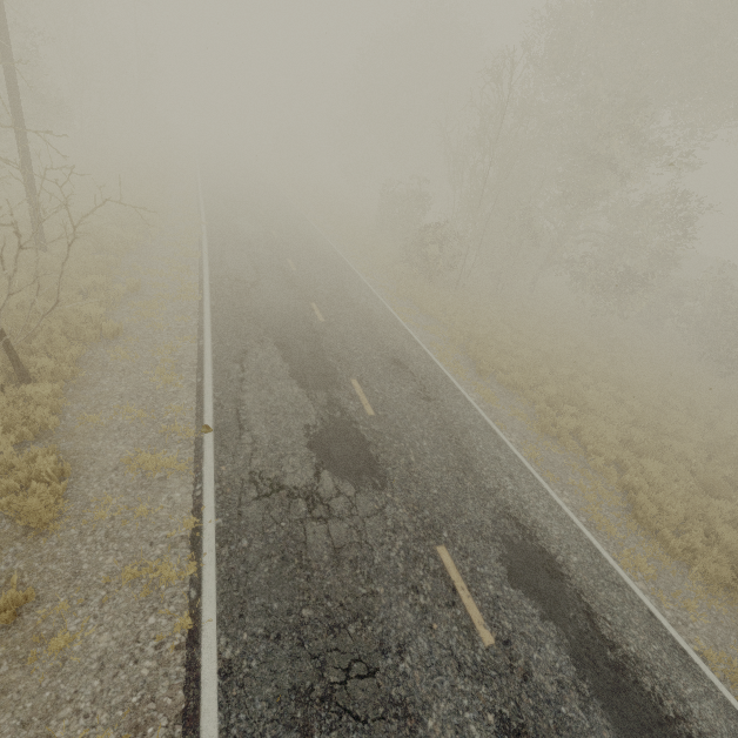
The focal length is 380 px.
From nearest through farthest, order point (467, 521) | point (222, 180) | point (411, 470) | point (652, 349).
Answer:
point (467, 521) → point (411, 470) → point (652, 349) → point (222, 180)

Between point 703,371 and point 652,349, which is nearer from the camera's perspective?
point 703,371

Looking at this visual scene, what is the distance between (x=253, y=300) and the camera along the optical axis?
13000 mm

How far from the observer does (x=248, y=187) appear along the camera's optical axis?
3163cm

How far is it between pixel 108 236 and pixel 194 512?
1392 centimetres

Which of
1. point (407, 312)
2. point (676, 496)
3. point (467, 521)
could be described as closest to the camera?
point (467, 521)

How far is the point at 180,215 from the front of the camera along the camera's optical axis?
20.2 meters

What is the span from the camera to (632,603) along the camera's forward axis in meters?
6.66

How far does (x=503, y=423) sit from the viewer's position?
10.9m

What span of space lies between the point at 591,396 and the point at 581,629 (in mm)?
9202

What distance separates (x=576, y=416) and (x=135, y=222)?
19689 mm

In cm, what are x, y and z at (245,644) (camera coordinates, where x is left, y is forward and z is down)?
(152, 464, 338)

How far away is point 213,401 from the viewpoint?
8.22m

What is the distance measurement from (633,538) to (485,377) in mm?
6155

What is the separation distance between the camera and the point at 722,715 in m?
5.44

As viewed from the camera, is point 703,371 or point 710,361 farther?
point 710,361

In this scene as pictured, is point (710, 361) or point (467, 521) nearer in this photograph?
point (467, 521)

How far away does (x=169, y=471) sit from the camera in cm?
647

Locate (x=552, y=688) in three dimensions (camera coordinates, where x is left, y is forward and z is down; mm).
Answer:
(-2460, 5057, 4261)

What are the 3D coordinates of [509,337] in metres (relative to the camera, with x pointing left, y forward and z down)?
(-6.36, 17.00, -1.42)

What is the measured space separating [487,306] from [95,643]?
2027 centimetres

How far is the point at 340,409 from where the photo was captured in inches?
354

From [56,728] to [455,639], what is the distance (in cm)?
457
